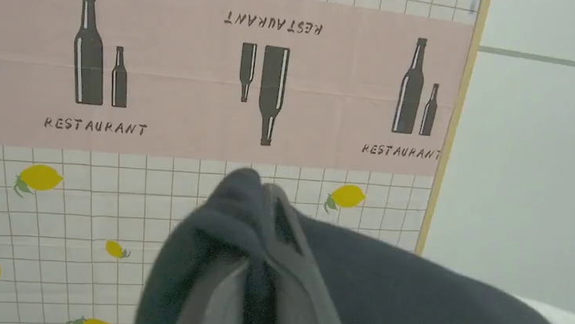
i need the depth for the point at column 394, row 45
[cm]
roughly 74.6 centimeters
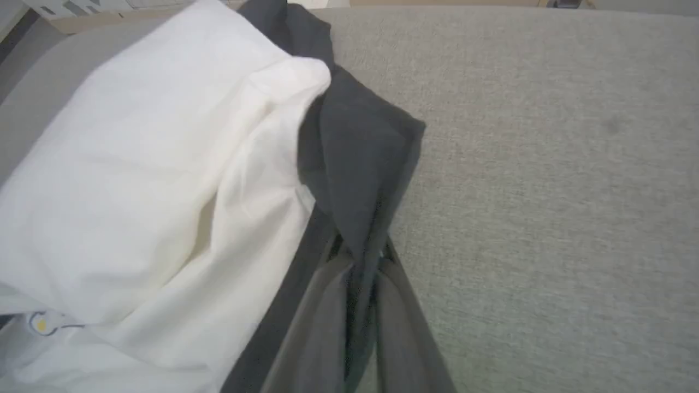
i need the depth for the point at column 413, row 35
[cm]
roughly 19.9 centimeters
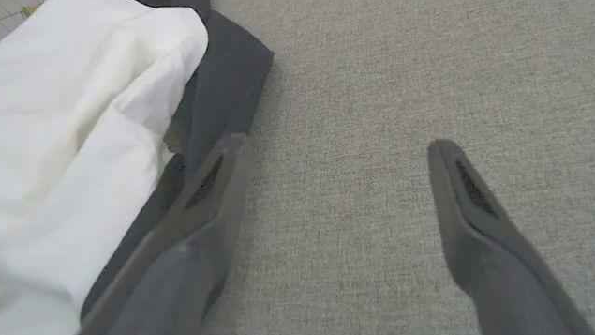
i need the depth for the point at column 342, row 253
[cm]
roughly 18.7 centimeters
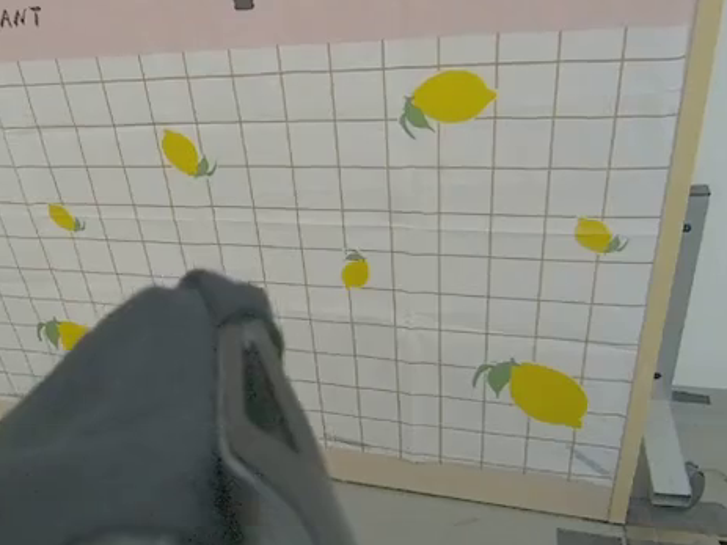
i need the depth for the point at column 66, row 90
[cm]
roughly 80.0 centimeters
